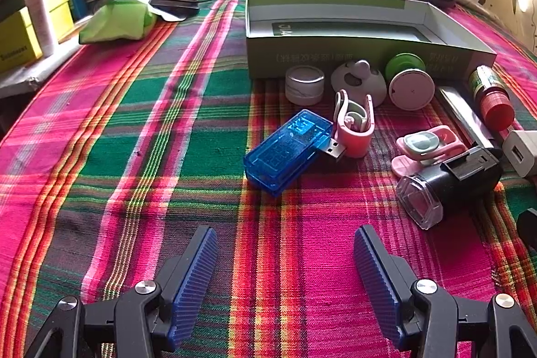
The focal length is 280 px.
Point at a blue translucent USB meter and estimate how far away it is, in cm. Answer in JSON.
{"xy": [281, 158], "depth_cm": 14.1}
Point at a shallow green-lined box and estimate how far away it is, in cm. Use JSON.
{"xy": [375, 27], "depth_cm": 30.1}
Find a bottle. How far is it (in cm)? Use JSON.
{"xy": [490, 95], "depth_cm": 17.0}
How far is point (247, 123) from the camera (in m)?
0.18
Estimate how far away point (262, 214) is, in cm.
13.4
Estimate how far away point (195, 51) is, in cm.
26.0
